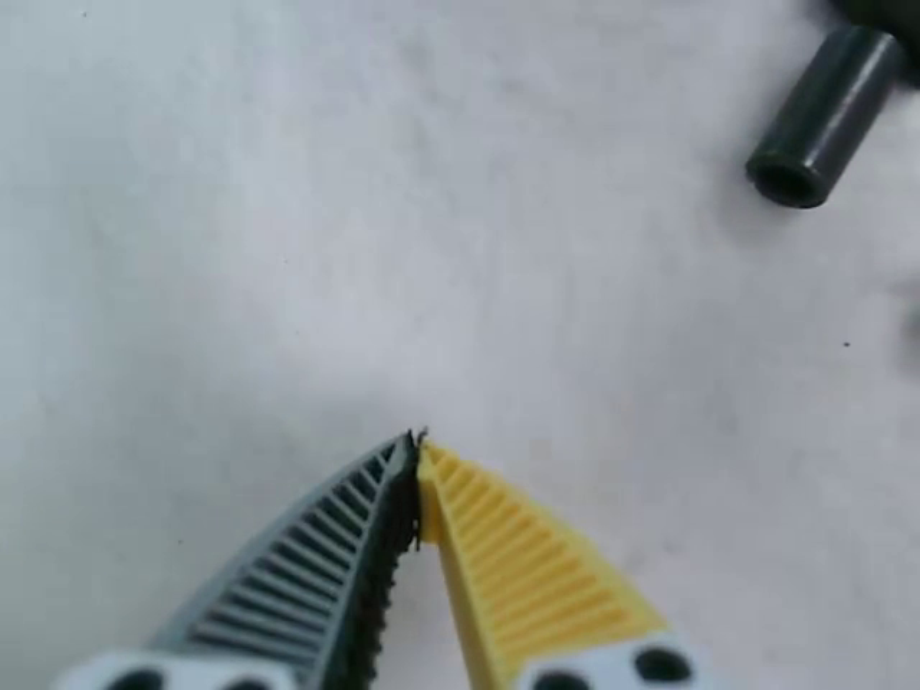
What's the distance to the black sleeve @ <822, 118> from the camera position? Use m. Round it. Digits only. 0.13
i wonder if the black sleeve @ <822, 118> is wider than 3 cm no
